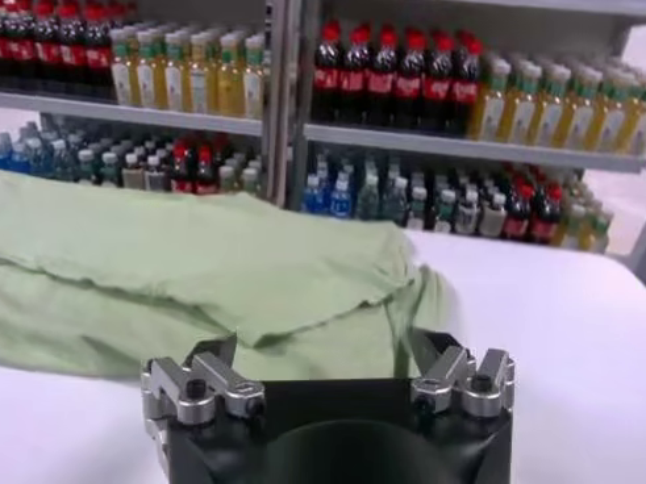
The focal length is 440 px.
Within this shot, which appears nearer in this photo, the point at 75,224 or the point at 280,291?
the point at 280,291

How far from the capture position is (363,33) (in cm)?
110.6

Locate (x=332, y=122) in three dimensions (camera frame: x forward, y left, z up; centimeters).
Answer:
(117.2, -2.4, 31.7)

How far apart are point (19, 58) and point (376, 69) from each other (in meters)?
0.965

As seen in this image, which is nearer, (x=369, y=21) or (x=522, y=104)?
(x=522, y=104)

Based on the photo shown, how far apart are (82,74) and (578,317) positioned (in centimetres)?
129.6

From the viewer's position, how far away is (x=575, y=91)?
3.572 ft

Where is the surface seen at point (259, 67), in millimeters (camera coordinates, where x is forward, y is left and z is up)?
(1133, 165, 451)

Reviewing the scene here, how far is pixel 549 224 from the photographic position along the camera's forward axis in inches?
47.19

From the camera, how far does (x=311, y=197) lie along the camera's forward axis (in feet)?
4.072

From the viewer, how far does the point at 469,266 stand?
44.4cm

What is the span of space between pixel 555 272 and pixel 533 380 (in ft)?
0.580

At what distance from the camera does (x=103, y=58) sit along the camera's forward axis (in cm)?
114.9

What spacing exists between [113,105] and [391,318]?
113.6 cm

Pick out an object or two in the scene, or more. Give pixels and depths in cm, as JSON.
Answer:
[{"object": "shirt", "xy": [151, 265], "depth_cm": 39.3}]

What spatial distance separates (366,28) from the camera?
1.175 m

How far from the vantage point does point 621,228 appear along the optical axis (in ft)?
5.301
